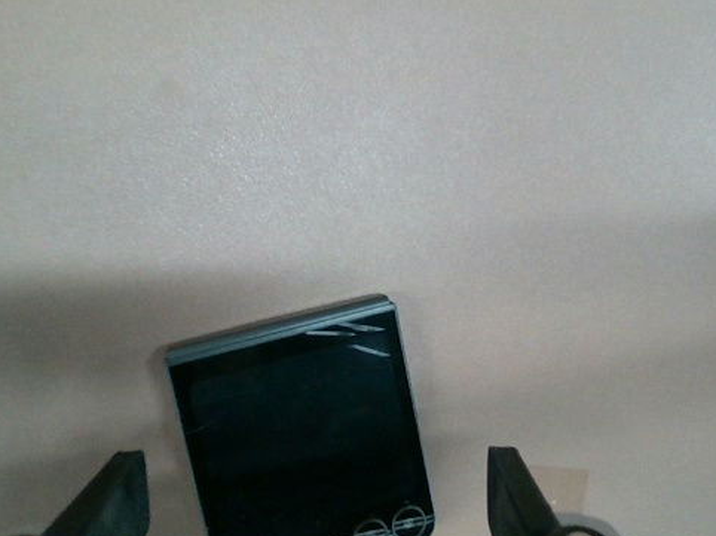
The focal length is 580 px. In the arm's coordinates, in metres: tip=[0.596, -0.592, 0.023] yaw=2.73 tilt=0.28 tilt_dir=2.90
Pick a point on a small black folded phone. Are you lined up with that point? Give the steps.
Small black folded phone: at (300, 453)
Where the gripper would land: (309, 439)
Error right in the image ≈ -0.002 m
Error up in the image ≈ -0.004 m
Image right, in the arm's axes = (cos(yaw), sin(yaw)) = (cos(2.73), sin(2.73)) = (-0.916, 0.400)
Image up, in the arm's axes = (-sin(yaw), cos(yaw)) = (-0.400, -0.916)
Move = error right × image right + error up × image up = -0.002 × (-0.916, 0.400) + (-0.004) × (-0.400, -0.916) = (0.003, 0.003) m
Target = tip + move = (0.596, -0.592) + (0.003, 0.003) = (0.599, -0.589) m
Distance to move = √(0.003² + 0.003²) = 0.004 m
Lined up (within 0.02 m)? 0.004 < 0.02, so yes
